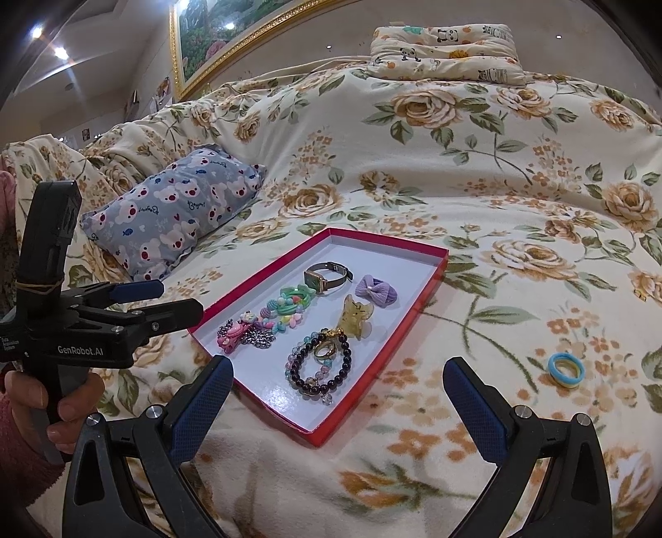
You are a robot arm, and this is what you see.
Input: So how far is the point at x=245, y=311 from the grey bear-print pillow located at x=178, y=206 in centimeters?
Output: 47.1cm.
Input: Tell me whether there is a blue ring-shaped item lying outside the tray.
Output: Yes, a blue ring-shaped item is lying on the floral fabric outside the tray.
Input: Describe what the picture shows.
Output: A red-rimmed white tray of bracelets and other small accessories rests on floral fabric, with a blue ring-shaped item to its right, a printed pillow behind it and black grippers in the foreground.
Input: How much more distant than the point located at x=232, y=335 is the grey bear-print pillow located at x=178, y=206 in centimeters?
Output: 31.1cm.
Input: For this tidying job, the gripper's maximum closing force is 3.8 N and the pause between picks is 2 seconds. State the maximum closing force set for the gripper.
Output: The gripper's maximum closing force is set to 3.8 N.
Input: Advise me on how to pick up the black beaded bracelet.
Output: Grip it gently by a few beads and lift it slowly so that it doesn't snag on the pieces next to it.
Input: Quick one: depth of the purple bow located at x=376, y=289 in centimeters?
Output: 29.7cm.
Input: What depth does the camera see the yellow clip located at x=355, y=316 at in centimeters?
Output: 25.3cm.
